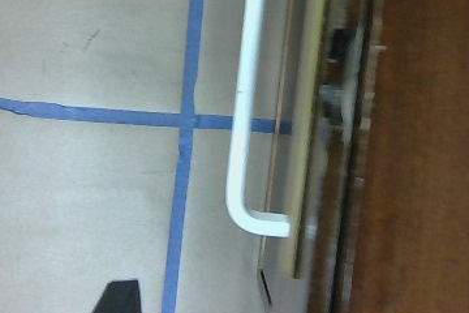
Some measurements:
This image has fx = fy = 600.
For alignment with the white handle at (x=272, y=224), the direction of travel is left.
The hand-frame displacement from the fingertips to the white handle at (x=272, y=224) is 14 mm to the left, 35 mm down and 141 mm forward.
